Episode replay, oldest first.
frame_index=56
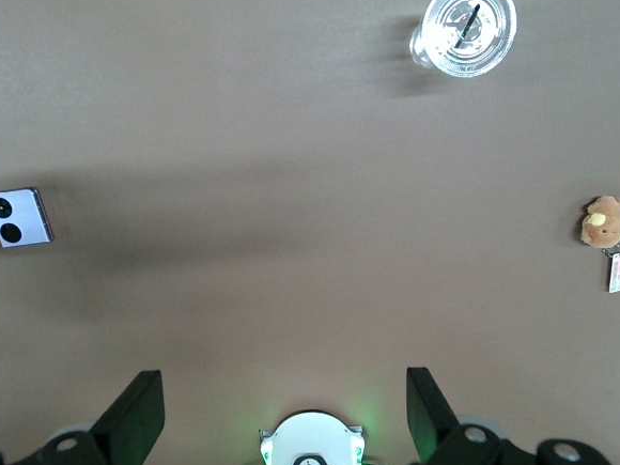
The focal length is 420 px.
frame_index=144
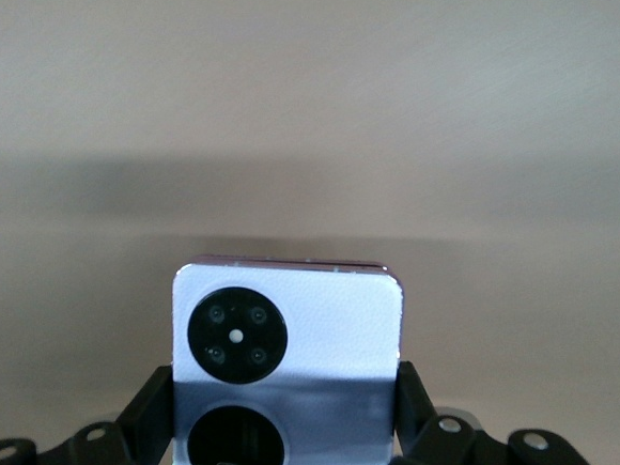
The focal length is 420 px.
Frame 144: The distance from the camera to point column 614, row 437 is 22.1 centimeters.
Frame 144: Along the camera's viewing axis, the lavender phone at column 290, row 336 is 12.6 centimeters out.
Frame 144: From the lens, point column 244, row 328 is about 12.4 centimeters away.
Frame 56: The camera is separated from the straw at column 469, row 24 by 41.1 centimeters.
